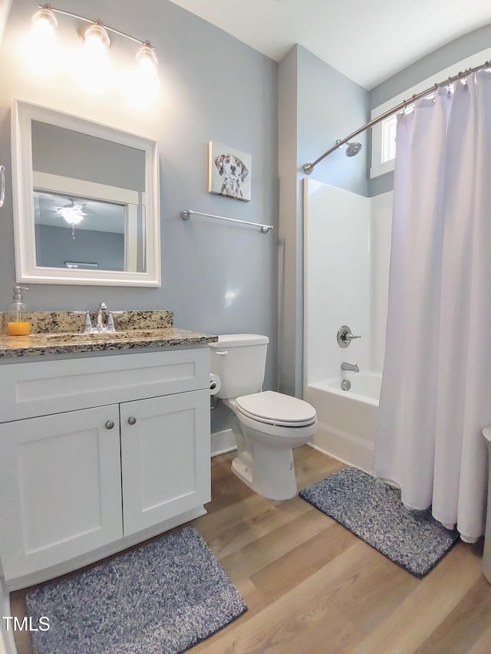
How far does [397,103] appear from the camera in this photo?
7.48ft

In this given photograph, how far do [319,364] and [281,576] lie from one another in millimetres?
1287

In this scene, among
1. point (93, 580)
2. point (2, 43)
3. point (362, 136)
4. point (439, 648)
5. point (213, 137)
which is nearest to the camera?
point (439, 648)

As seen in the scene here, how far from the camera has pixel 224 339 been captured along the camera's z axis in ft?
5.75

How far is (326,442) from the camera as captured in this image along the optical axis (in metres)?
2.02

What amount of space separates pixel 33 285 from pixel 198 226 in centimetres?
89

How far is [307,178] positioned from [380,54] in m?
0.97

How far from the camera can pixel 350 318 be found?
2.35m

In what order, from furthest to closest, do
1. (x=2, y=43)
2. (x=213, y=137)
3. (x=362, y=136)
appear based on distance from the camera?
(x=362, y=136) → (x=213, y=137) → (x=2, y=43)

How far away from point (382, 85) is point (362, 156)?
51 cm

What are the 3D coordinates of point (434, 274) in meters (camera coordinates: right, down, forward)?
(0.82, -0.23, 1.34)

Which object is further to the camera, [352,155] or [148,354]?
[352,155]

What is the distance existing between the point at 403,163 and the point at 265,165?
0.92 metres

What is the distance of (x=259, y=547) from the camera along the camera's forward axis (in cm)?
124

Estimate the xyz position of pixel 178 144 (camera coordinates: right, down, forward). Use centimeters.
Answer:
(-37, -101, 170)

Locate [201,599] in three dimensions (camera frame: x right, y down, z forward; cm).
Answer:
(-15, 90, 101)

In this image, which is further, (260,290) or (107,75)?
(260,290)

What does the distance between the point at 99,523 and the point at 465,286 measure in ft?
5.42

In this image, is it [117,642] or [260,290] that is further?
[260,290]

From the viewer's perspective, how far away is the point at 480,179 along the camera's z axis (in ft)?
3.83

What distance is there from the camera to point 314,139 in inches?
82.5

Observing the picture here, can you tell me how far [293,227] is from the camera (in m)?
2.05

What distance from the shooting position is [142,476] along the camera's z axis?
116cm
